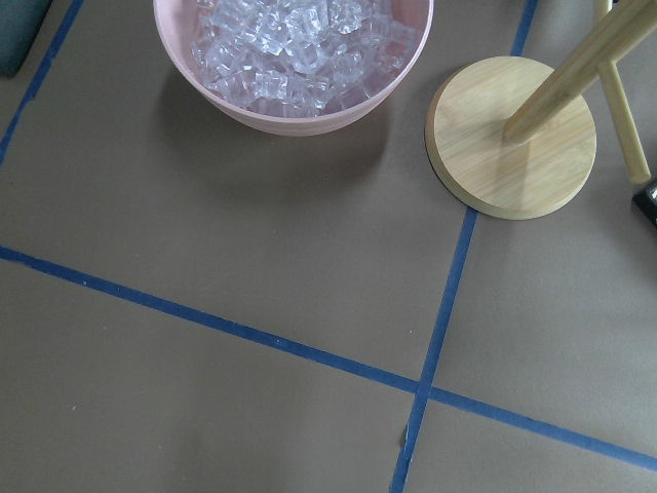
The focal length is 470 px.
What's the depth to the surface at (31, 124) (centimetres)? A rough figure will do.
41cm.
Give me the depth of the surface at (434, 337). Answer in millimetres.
Approximately 388mm.
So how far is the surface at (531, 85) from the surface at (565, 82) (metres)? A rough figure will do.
That's roughly 0.11m.
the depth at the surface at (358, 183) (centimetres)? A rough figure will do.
Roughly 41cm from the viewpoint.
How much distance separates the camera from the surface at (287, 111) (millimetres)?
Its depth is about 360mm.
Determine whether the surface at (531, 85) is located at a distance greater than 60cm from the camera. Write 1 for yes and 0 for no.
0
